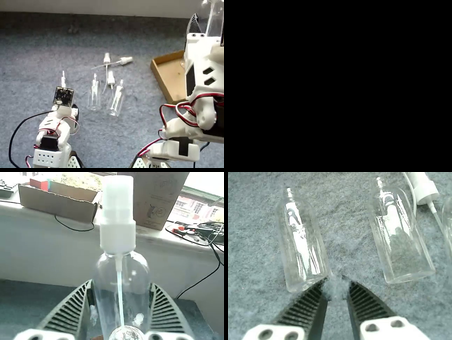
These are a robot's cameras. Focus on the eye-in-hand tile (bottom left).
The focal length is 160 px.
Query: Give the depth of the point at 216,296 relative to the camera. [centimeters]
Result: 66.1 cm
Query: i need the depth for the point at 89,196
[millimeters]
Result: 478 mm
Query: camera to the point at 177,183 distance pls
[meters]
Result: 0.428 m
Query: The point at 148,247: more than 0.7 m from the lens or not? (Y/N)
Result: N
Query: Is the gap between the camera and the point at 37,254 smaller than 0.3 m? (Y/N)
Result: N
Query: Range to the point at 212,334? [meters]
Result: 0.539 m
